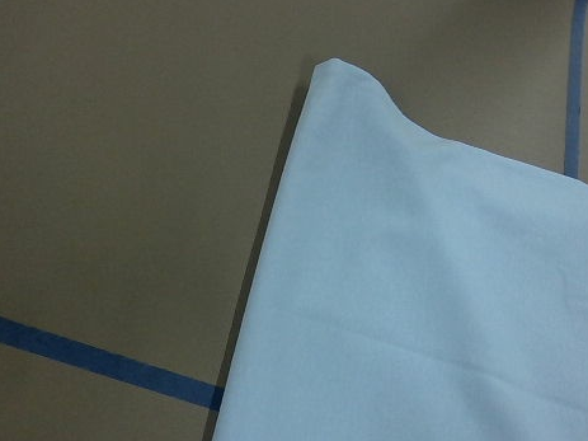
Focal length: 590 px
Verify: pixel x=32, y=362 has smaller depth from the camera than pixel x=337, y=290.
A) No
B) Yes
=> B)
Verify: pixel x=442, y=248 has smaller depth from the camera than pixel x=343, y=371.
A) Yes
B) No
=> B)
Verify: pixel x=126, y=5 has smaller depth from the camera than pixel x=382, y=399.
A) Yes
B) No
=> B)
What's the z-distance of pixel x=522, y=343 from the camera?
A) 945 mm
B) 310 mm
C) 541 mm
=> B)
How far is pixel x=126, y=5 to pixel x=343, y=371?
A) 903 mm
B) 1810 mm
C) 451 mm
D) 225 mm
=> D)
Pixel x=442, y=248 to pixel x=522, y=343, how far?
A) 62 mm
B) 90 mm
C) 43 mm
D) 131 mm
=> A)
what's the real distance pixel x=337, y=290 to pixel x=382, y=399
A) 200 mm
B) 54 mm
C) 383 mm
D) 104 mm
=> B)
